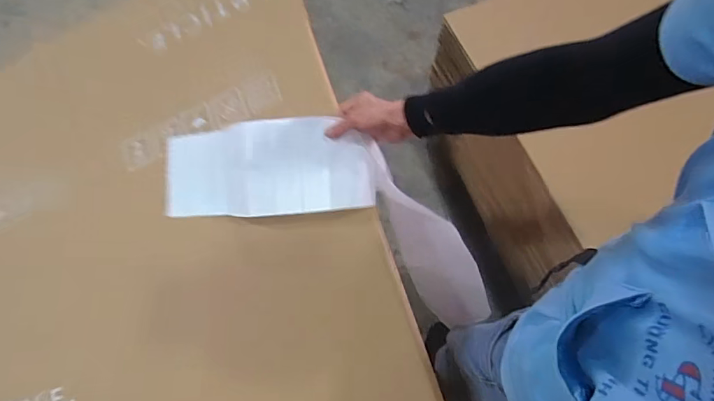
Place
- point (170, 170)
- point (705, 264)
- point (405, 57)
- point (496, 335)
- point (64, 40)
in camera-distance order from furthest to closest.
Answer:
1. point (405, 57)
2. point (64, 40)
3. point (170, 170)
4. point (496, 335)
5. point (705, 264)

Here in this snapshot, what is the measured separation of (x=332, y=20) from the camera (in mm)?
1799

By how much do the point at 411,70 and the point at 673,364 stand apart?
1.63m

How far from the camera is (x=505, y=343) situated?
64.1 centimetres

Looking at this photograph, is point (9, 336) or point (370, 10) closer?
point (9, 336)

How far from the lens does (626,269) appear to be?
318 mm

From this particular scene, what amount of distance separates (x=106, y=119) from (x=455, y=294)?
103.8 cm

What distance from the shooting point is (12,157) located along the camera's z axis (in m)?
1.16

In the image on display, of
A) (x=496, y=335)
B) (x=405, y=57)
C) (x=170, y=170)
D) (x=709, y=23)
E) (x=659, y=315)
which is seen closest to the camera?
(x=659, y=315)

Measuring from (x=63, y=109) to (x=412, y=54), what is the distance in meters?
1.21

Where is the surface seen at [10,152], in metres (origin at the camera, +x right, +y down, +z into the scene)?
(-0.896, -0.125, 1.161)

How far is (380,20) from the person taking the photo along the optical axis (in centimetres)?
182.8

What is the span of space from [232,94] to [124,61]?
21.49 inches

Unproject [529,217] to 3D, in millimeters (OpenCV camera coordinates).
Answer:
(431, 42, 1091)

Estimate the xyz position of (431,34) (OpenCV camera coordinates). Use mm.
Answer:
(302, -674, 1782)

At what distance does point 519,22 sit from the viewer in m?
1.14

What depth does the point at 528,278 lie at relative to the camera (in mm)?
1150

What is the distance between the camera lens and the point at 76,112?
46.95 inches

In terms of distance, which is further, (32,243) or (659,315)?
(32,243)

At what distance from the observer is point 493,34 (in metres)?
1.17

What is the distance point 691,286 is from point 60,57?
135.7 centimetres

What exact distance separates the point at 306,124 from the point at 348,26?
1252mm

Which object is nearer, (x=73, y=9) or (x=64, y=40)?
(x=64, y=40)
